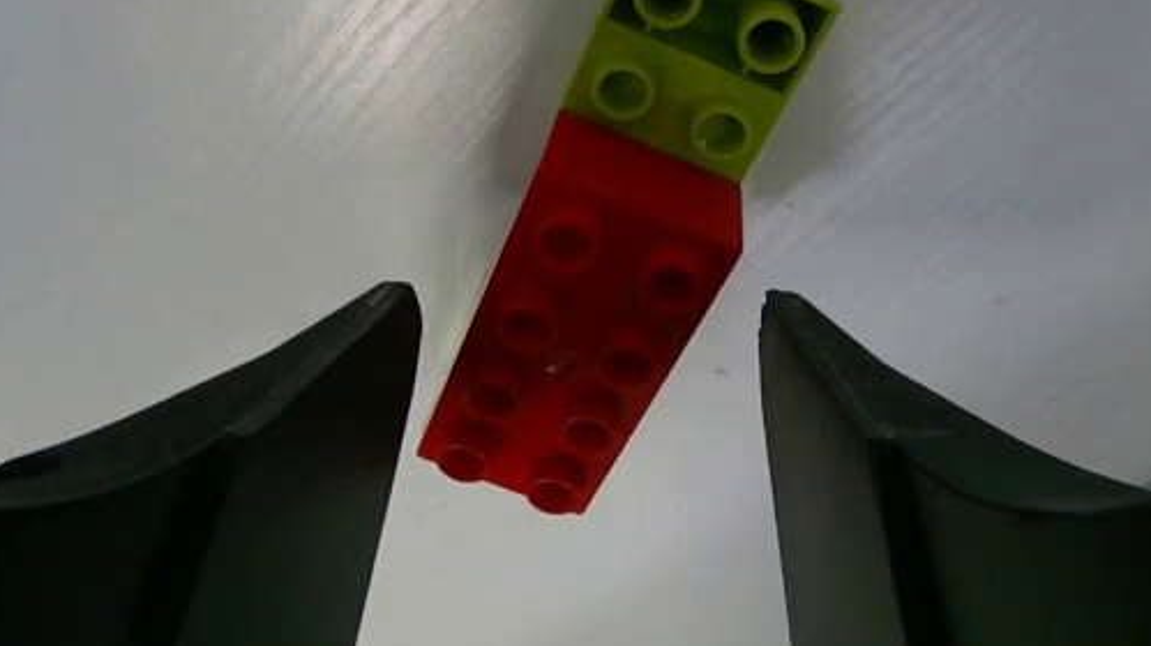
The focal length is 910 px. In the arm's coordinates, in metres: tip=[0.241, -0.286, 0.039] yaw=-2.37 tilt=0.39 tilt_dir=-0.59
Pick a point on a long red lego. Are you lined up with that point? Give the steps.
Long red lego: at (591, 337)
Going straight down, the gripper lands at: (576, 308)
Gap right in the picture ≈ 0.003 m
Gap up in the picture ≈ 0.003 m
Picture right, in the arm's axes = (cos(yaw), sin(yaw)) = (cos(-2.37), sin(-2.37)) = (-0.717, -0.697)
Picture up, in the arm's axes = (-sin(yaw), cos(yaw)) = (0.697, -0.717)
Move = gap right · picture right + gap up · picture up = 0.003 · (-0.717, -0.697) + 0.003 · (0.697, -0.717) = (0.000, -0.004) m
Target = tip + move = (0.241, -0.286) + (0.000, -0.004) = (0.241, -0.290) m
Length of the move = √(0.000² + (-0.004)²) = 0.004 m
Lined up (within 0.02 m)? 0.004 < 0.02, so yes
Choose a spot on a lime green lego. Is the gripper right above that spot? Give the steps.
Lime green lego: at (704, 40)
Going straight down, the gripper lands at: (576, 308)
Gap right in the picture ≈ 0.018 m
Gap up in the picture ≈ 0.044 m
Picture right, in the arm's axes = (cos(yaw), sin(yaw)) = (cos(-2.37), sin(-2.37)) = (-0.717, -0.697)
Picture up, in the arm's axes = (-sin(yaw), cos(yaw)) = (0.697, -0.717)
Move = gap right · picture right + gap up · picture up = 0.018 · (-0.717, -0.697) + 0.044 · (0.697, -0.717) = (0.018, -0.044) m
Target = tip + move = (0.241, -0.286) + (0.018, -0.044) = (0.259, -0.330) m
Length of the move = √(0.018² + (-0.044)²) = 0.048 m
Lined up (within 0.02 m)? 0.048 ≥ 0.02, so no
